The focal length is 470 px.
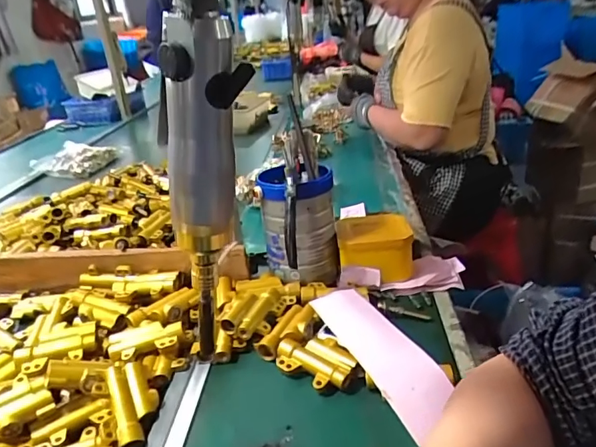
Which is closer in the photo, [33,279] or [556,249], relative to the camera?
[33,279]

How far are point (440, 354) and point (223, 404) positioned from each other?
23.2 cm

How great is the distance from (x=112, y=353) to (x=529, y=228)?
170.4 centimetres

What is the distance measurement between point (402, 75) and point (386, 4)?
259 mm

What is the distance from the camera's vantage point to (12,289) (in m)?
0.720

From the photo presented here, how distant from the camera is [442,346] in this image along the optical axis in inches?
20.12

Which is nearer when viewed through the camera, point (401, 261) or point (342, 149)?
point (401, 261)

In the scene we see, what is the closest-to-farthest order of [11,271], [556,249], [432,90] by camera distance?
[11,271], [432,90], [556,249]

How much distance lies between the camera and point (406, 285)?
0.623 metres

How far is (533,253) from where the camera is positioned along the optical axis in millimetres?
1864

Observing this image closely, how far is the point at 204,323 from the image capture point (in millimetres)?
348

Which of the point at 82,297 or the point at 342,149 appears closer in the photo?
the point at 82,297

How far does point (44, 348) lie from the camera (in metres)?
0.544

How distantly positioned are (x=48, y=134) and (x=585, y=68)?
1.984 meters

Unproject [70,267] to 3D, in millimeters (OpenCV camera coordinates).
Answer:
(-329, 64, 680)

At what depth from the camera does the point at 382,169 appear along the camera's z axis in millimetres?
1084

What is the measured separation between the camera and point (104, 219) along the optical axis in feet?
2.669

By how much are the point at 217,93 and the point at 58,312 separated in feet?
1.566

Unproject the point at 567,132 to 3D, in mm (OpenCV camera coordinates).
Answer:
(958, -326, 1670)

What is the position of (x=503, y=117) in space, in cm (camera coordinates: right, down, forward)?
(72.9, -37.7, 166.6)

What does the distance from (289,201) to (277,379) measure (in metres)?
0.204

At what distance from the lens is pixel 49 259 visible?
677mm

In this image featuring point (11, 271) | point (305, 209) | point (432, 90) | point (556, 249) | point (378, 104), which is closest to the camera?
point (305, 209)
